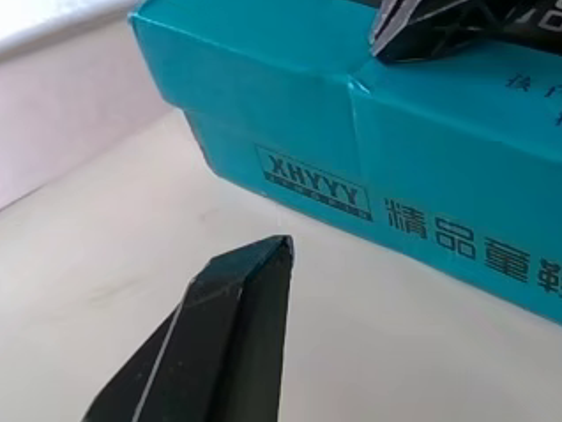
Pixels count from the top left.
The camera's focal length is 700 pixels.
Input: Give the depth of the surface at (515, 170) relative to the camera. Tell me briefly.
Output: Close to 7.5 inches.
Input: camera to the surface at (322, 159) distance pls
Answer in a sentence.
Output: Its depth is about 10.0 inches.
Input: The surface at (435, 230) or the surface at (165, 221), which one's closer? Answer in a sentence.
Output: That's the surface at (435, 230).
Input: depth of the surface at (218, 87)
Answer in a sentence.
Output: It's 10.4 inches away.
